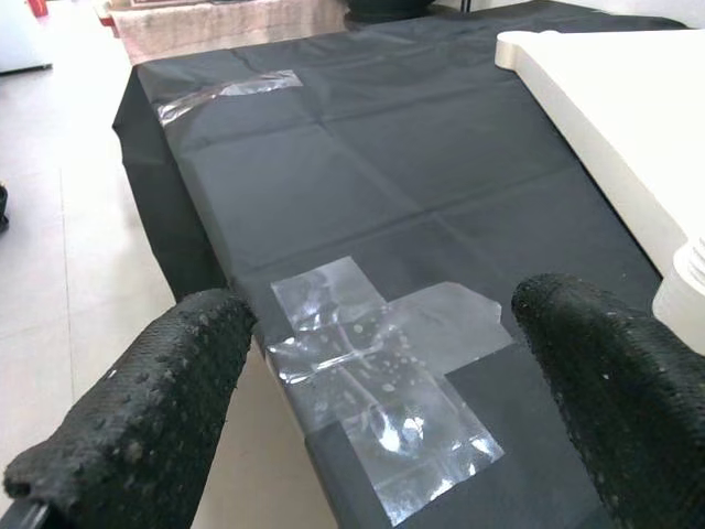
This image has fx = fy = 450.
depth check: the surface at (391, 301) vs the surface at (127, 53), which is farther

the surface at (127, 53)

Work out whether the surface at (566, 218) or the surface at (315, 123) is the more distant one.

the surface at (315, 123)

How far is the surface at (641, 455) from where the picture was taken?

about 6.6 centimeters

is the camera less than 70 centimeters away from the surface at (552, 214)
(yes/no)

yes

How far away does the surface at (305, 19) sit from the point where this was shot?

about 116.8 centimeters

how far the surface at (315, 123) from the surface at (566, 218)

about 25.1 centimeters

